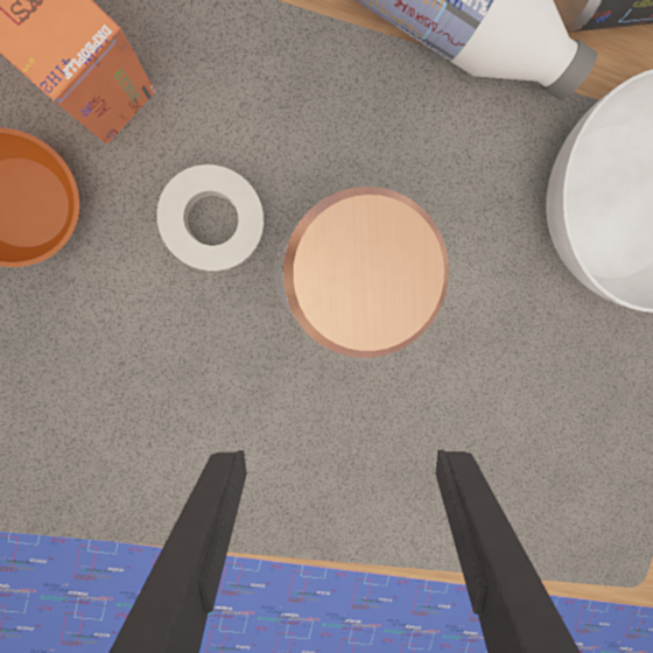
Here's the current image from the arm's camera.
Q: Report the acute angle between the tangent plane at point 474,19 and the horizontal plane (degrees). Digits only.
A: 45
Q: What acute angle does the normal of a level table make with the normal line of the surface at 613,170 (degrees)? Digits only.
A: 0
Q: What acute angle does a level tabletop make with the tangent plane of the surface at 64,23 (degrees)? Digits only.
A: 0
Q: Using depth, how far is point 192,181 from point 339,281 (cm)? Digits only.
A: 13
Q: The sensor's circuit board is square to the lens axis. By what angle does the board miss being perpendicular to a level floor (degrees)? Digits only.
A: 78
